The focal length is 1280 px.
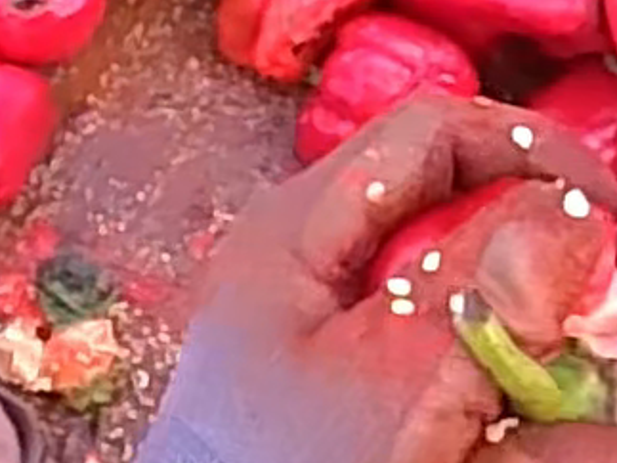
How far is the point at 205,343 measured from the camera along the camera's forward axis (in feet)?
0.89

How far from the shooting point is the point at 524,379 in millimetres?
241

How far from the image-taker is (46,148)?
808mm

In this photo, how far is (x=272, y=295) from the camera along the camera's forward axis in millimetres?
264

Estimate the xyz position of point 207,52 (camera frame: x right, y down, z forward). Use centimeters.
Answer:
(-6.7, -11.8, 83.8)

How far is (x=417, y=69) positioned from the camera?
74.7 centimetres

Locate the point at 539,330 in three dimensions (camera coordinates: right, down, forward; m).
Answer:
(0.043, 0.018, 0.249)

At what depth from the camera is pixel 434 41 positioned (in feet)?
2.47

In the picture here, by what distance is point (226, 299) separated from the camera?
26.8 centimetres

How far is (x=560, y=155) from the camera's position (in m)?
0.28

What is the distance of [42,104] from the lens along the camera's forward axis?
78.3 centimetres
